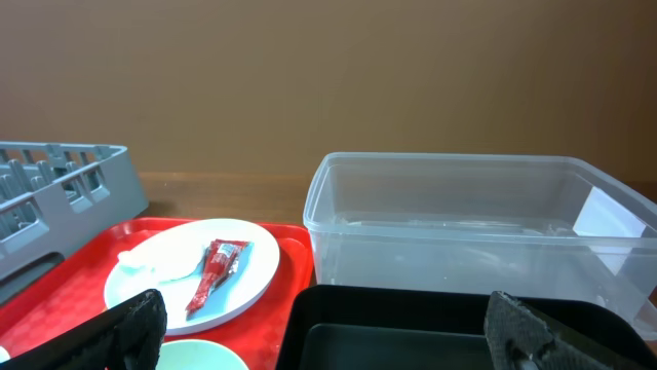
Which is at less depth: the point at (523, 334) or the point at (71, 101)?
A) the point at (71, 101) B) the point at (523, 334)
B
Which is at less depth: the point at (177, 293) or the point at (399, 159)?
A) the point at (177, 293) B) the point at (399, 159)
A
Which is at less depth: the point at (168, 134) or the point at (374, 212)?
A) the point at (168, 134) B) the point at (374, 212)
B
